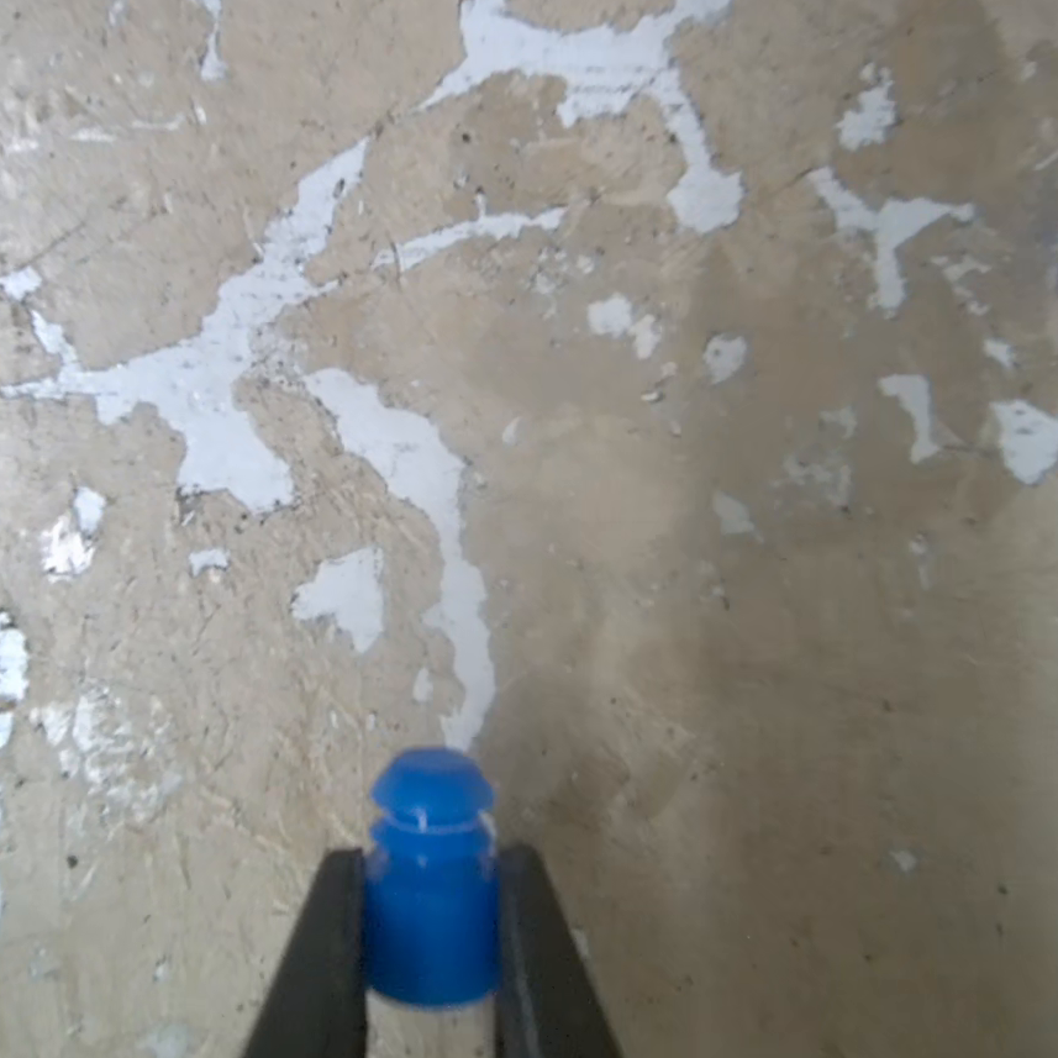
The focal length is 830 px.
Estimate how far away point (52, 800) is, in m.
0.14
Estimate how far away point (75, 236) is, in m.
0.14
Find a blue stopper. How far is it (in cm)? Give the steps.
Pixel: (436, 845)
Edge pixels: (367, 877), (495, 877)
Size in pixels = 495 - 367 = 128 px
Real size ≈ 1.3 cm
Depth = focal length · real size / size in pixels = 830 · 1.3 / 128 = 8.4 cm
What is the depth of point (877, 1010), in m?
0.15
